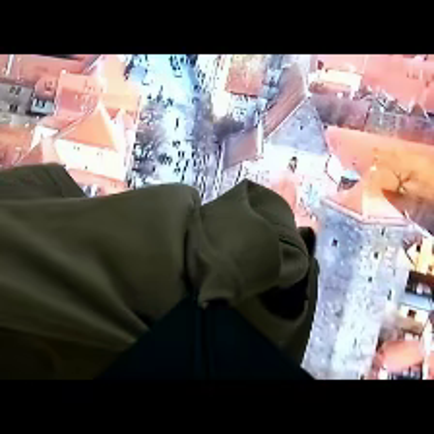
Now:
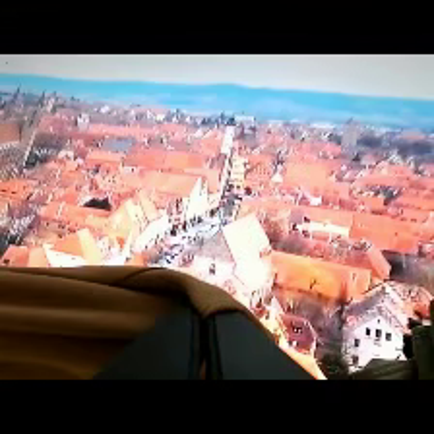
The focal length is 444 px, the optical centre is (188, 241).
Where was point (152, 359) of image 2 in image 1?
on the gripper
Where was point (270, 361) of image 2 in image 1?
on the gripper
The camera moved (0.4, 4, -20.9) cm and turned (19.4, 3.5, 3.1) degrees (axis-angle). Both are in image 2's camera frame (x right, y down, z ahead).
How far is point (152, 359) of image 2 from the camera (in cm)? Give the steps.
Match in image 1: it moves with the camera, so can't triangulate
Depth ~ 10.6 cm
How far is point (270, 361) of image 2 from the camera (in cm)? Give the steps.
Match in image 1: it moves with the camera, so can't triangulate
Depth ~ 10.9 cm
